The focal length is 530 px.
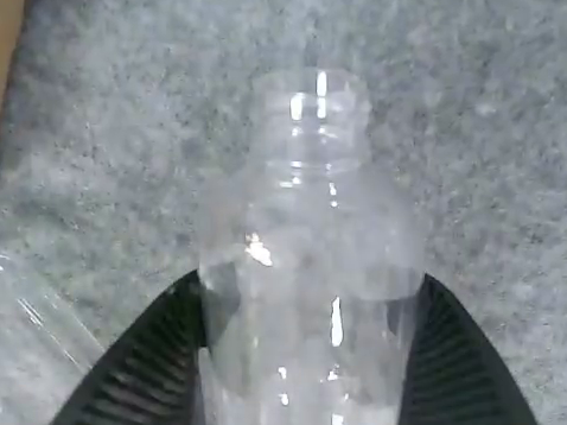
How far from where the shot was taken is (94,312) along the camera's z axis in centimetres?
20.3

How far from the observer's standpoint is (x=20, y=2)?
6.23 inches

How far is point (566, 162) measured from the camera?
6.71 inches

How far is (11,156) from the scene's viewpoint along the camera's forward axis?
182 mm

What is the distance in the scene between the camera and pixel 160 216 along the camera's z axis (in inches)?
7.35

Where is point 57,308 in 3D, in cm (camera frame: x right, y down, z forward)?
(-8.1, 3.4, 20.3)

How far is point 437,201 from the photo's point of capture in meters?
0.179

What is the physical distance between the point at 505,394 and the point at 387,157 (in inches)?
3.85

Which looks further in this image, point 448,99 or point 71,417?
point 448,99

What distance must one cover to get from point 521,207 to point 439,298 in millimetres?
77

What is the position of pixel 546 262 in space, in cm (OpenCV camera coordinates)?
(9.4, 1.8, 18.5)

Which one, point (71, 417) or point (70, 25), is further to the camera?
point (70, 25)

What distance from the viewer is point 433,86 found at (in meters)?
0.164

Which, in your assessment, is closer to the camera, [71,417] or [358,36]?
[71,417]

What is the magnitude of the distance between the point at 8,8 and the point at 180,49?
0.046m

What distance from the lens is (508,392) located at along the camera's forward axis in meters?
0.089

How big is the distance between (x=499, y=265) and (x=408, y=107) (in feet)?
0.222
